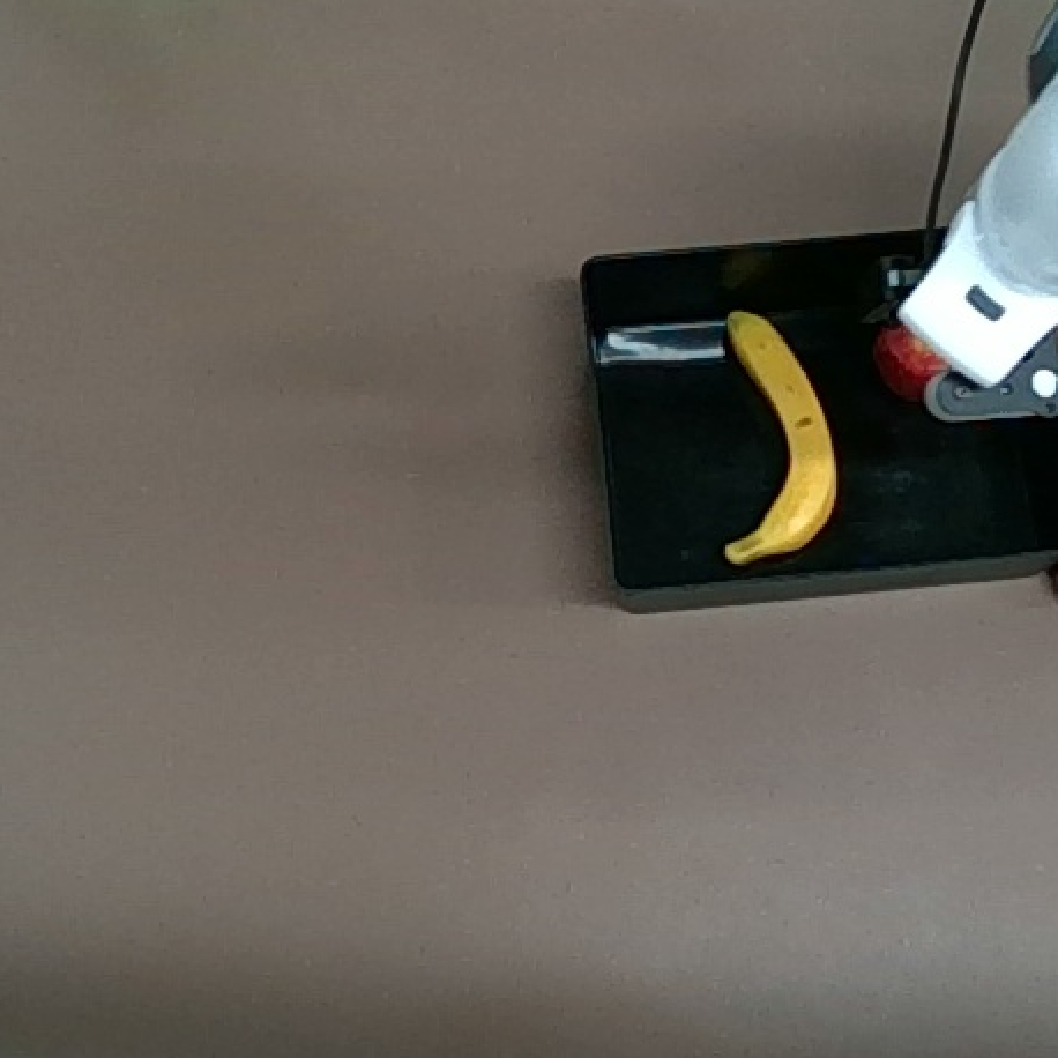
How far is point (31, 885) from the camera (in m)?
1.014
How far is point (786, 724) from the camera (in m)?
1.052
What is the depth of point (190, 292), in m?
1.154
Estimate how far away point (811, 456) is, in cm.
107.4
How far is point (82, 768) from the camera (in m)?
1.039
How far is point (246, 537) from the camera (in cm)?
109.3
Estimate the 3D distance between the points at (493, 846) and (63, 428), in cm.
44.4
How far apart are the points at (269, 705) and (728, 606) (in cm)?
33.1
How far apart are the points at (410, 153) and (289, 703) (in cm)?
44.1
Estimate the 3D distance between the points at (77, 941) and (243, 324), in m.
0.453
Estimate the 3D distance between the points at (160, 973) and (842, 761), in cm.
47.9
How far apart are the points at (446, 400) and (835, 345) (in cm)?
29.5
